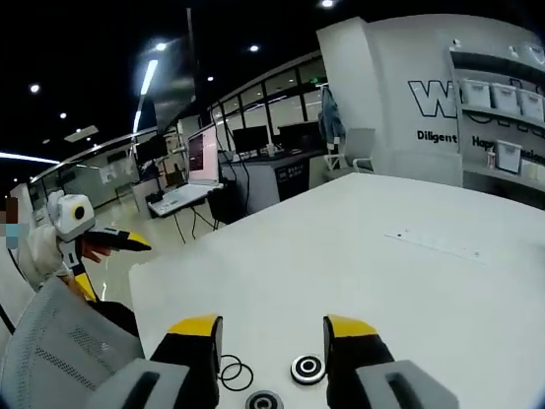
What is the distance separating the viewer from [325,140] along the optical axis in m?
2.522

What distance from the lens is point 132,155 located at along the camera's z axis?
16.500 ft

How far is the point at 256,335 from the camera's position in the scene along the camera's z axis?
26.8 cm

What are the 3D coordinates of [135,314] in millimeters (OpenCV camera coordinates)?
(-284, 224, 317)

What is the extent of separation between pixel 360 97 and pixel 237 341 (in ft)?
8.629

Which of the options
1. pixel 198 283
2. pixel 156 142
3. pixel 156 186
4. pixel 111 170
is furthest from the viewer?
pixel 111 170

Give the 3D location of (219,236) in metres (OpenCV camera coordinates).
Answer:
(-0.165, 0.097, 0.627)

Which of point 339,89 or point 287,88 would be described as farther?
point 287,88

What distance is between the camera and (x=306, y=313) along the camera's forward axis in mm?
296

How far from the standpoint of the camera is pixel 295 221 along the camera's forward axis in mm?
640

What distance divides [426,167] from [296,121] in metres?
3.286

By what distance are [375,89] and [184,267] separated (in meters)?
2.547

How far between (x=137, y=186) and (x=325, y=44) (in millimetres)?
3871

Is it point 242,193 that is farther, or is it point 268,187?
point 242,193

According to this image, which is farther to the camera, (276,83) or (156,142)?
(276,83)

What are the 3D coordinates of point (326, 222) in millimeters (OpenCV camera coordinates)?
(160, 51, 598)

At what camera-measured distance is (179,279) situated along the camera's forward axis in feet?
1.417

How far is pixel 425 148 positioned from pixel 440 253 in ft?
7.395

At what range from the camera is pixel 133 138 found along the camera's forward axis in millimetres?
4951

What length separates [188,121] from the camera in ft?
15.972

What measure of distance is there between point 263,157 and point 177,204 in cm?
196.5

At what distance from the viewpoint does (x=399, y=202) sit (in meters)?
0.640

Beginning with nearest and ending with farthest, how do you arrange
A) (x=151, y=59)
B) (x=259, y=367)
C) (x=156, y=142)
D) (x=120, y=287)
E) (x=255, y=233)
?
(x=259, y=367)
(x=255, y=233)
(x=120, y=287)
(x=151, y=59)
(x=156, y=142)
